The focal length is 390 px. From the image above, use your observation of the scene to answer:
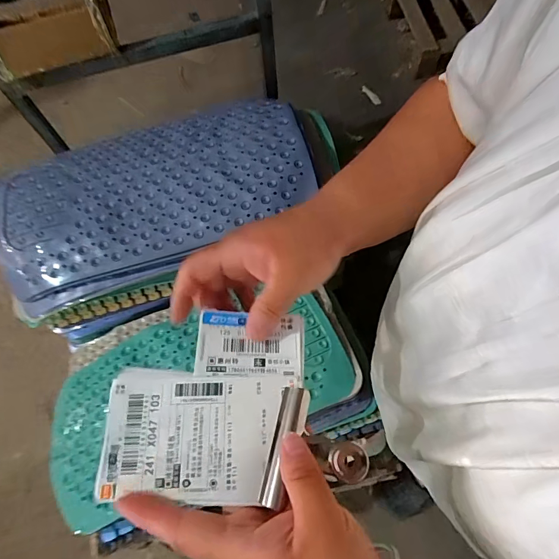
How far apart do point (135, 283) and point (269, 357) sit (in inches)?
27.68

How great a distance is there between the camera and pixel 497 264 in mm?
217

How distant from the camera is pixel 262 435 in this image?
0.26 m

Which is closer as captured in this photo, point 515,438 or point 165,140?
point 515,438

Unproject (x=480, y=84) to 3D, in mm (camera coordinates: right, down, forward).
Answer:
(142, -138, 274)

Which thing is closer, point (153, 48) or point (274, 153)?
point (274, 153)

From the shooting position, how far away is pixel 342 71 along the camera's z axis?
181.9 cm

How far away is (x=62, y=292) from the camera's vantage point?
2.884 ft

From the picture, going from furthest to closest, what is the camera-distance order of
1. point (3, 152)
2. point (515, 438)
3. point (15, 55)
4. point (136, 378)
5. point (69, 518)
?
point (3, 152) > point (15, 55) > point (69, 518) > point (136, 378) > point (515, 438)

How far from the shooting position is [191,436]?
0.853 feet

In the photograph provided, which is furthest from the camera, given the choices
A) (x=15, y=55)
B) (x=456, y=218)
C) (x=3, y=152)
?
(x=3, y=152)

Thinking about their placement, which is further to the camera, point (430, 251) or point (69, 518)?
point (69, 518)

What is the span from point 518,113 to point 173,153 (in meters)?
0.89

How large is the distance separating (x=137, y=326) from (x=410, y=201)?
79.2 centimetres

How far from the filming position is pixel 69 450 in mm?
834

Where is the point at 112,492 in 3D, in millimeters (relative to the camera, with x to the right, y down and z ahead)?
(-106, 135, 246)

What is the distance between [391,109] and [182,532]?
6.029 feet

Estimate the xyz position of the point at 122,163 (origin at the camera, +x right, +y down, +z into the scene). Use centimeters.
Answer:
(-39.8, -29.4, 98.3)

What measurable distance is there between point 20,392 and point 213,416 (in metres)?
1.46

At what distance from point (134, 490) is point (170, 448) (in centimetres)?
3.2

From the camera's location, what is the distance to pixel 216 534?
0.723 ft

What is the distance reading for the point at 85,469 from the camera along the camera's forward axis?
31.87 inches

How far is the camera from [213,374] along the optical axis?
0.915 ft
